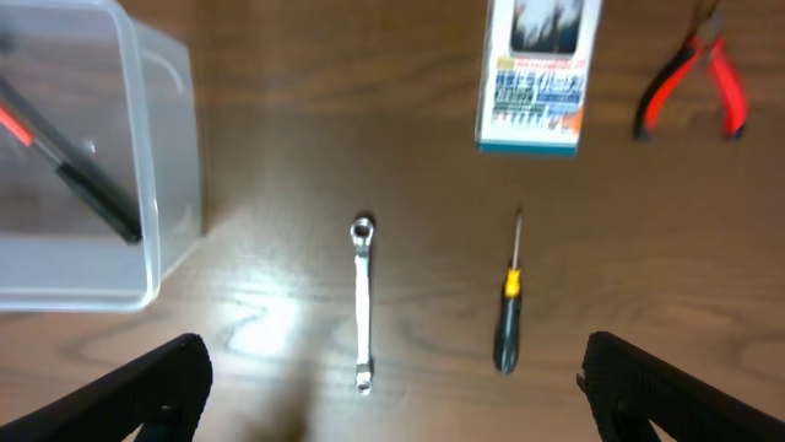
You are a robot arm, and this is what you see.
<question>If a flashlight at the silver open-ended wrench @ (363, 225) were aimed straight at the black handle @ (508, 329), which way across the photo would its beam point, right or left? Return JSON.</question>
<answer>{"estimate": "right"}</answer>
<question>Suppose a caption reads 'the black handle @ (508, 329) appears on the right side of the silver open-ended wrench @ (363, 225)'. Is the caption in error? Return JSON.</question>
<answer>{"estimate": "no"}</answer>
